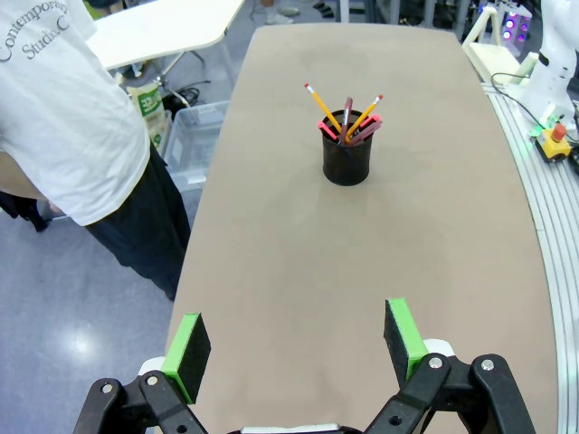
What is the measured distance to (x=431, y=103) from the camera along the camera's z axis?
641 mm

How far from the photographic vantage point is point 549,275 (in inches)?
21.99

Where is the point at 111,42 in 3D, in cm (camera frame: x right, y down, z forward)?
(-72.1, -71.1, 101.9)

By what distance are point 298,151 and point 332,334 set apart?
335 mm

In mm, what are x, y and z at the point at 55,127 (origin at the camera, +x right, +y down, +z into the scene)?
(-465, -187, 501)

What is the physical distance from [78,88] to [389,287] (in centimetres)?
67.9

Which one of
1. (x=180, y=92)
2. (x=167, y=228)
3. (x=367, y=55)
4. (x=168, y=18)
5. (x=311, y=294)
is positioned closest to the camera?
(x=311, y=294)

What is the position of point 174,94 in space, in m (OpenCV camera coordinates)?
(-0.825, -0.883, 2.044)

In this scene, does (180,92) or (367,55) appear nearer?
(367,55)

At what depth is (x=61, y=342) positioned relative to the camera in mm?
1369

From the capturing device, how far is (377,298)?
451 mm

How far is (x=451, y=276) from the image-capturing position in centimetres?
45.3

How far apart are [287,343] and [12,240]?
2.448 metres

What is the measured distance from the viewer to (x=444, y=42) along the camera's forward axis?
2.530 feet

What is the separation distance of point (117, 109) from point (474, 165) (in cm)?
75.7

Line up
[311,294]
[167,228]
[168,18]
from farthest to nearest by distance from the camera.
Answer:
[168,18] → [167,228] → [311,294]

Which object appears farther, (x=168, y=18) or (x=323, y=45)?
(x=168, y=18)

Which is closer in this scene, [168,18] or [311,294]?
[311,294]

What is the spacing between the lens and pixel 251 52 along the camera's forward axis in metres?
0.801

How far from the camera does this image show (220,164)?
0.606m

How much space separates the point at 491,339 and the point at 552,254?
0.364m

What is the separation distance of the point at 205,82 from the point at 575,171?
7.826 ft

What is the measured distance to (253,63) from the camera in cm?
77.1
